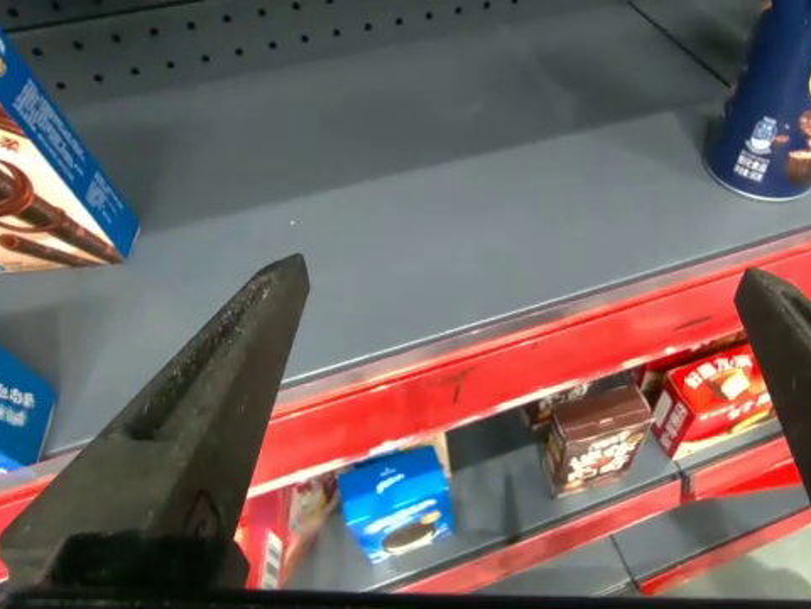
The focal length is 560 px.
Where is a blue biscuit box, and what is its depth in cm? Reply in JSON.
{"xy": [394, 489], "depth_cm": 51.3}
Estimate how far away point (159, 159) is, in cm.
36.2
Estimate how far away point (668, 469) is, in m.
0.658
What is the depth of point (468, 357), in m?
0.275
